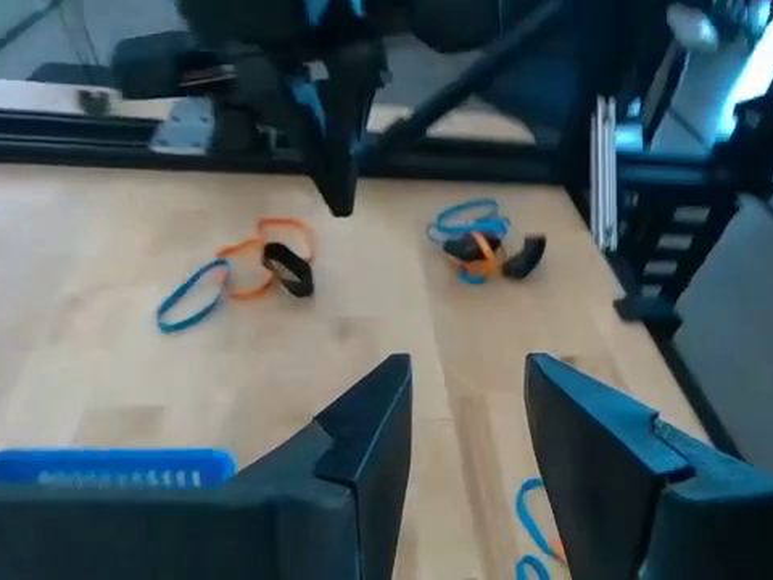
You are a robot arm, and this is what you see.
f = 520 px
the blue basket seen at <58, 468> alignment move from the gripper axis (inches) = left: 7, then down: 4
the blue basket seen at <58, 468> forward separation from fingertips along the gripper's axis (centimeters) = 11
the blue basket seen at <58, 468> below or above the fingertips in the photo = below
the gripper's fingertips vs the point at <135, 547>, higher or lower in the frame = higher
